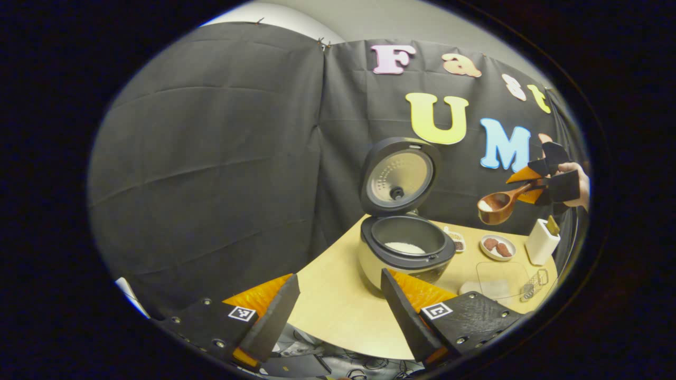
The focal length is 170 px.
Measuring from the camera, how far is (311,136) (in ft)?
3.304

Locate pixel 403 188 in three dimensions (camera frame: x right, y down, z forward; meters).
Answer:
(0.210, -0.021, 0.522)

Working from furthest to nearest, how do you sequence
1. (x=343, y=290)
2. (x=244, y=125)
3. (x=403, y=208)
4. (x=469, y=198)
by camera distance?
(x=469, y=198), (x=244, y=125), (x=403, y=208), (x=343, y=290)

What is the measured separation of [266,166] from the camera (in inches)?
31.24

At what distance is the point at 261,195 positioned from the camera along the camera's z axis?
2.602ft

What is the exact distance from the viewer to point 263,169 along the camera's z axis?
2.565ft

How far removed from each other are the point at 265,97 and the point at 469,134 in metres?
1.119

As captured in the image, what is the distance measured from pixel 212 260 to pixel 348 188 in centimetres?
94.8

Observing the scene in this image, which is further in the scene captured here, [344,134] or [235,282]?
[344,134]

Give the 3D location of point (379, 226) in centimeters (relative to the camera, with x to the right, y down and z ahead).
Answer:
(12.6, 11.4, 50.4)

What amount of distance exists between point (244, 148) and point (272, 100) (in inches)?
13.35

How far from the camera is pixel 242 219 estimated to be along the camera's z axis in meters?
0.719

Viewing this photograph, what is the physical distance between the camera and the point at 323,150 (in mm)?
1091

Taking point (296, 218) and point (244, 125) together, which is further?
point (296, 218)

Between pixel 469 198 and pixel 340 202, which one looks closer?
pixel 469 198

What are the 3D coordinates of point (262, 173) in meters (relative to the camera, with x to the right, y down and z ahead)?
(-0.386, -0.118, 0.782)

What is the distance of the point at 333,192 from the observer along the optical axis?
115.3 cm

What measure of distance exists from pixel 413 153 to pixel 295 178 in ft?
2.333

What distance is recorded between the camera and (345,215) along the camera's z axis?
116.3 cm

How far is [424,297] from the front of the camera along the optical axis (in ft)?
0.273

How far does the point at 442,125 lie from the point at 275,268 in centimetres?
137.8

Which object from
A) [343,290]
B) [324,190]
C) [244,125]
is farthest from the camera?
[324,190]

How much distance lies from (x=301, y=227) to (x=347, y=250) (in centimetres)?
51.3
